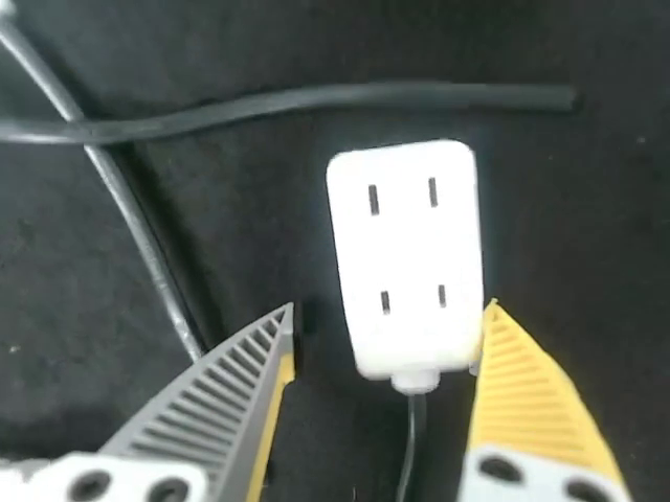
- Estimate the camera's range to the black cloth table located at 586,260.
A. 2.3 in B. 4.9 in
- B
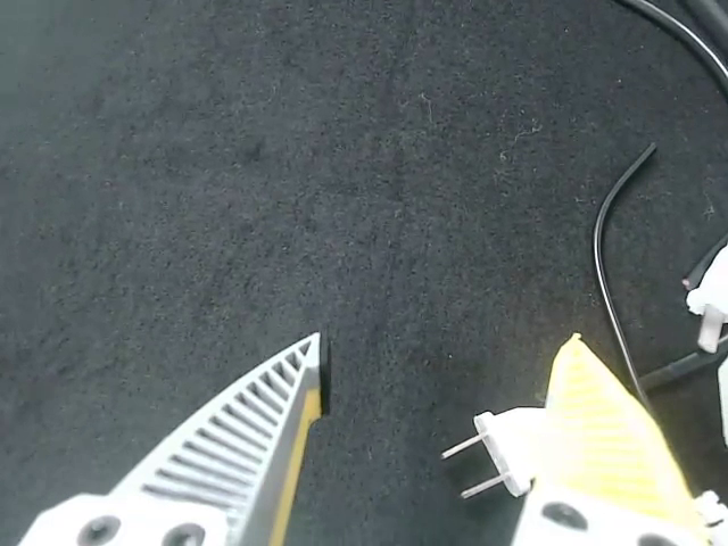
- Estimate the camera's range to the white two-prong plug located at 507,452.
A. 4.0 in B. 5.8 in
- B
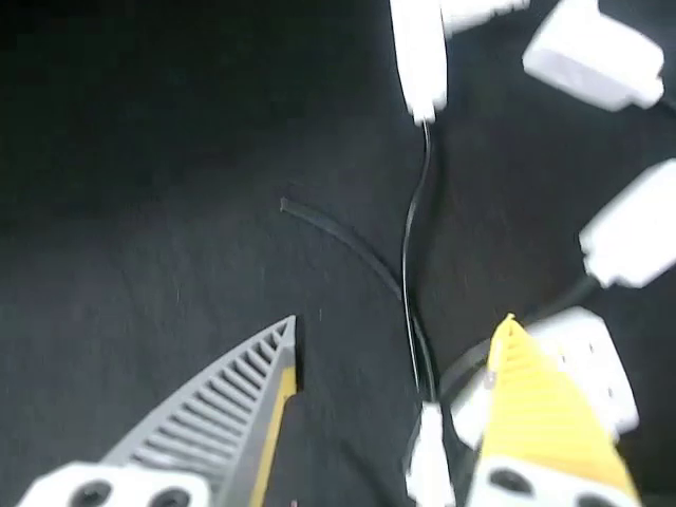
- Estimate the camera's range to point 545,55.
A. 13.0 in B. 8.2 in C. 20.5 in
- B
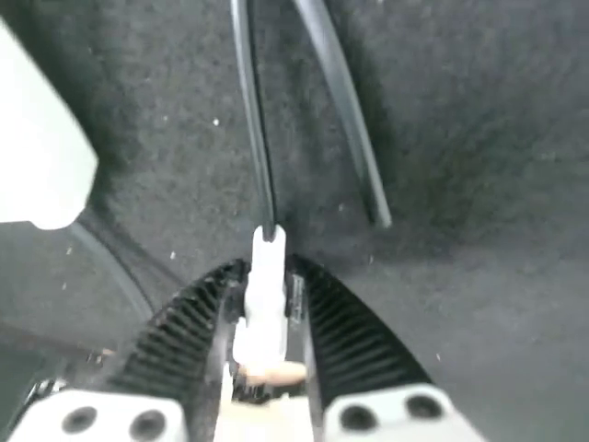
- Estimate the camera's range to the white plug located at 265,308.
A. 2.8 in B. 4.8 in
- B
